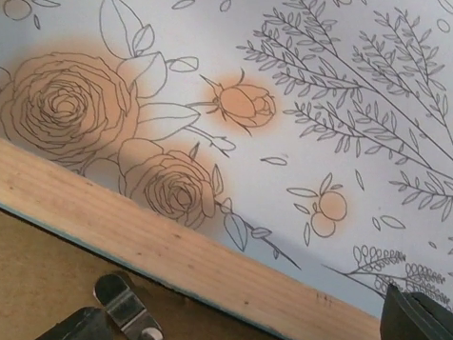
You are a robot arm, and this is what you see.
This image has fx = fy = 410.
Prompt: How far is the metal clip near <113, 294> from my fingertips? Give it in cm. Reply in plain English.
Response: The gap from the gripper tips to the metal clip near <113, 294> is around 3.3 cm.

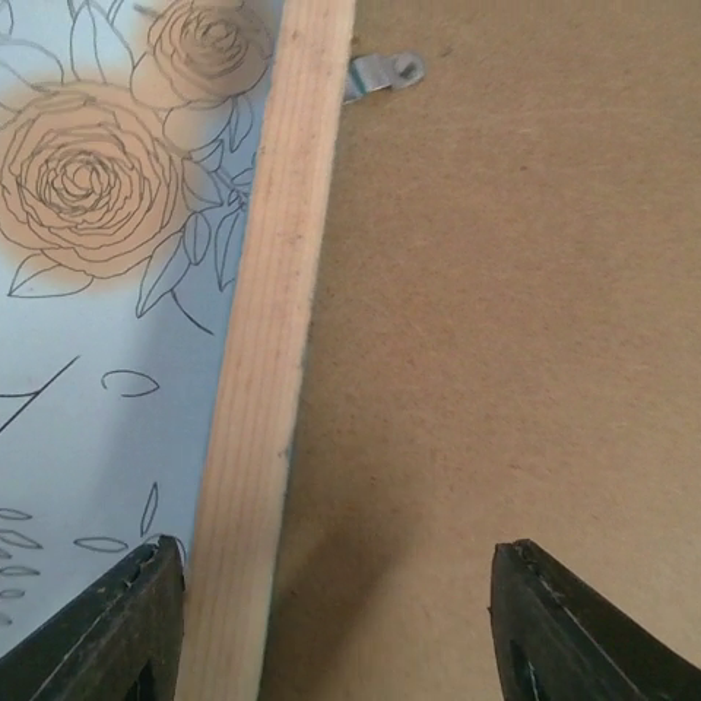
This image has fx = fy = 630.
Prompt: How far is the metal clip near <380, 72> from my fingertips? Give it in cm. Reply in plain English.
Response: The gap from the gripper tips to the metal clip near <380, 72> is around 10.7 cm.

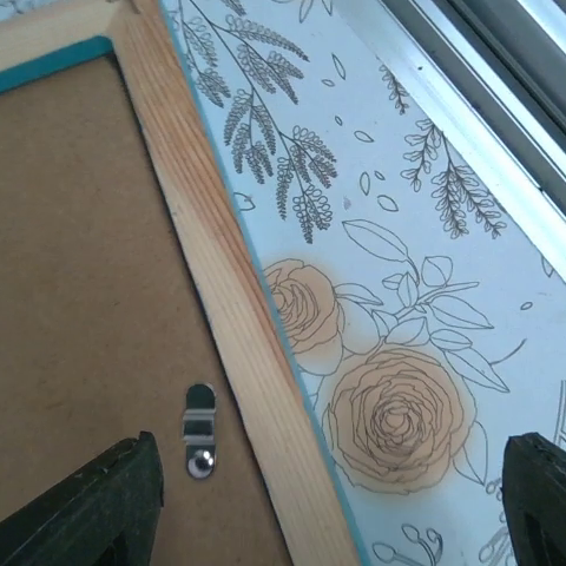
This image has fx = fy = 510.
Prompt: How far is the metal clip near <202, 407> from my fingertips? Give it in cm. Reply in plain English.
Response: The gap from the gripper tips to the metal clip near <202, 407> is around 5.0 cm.

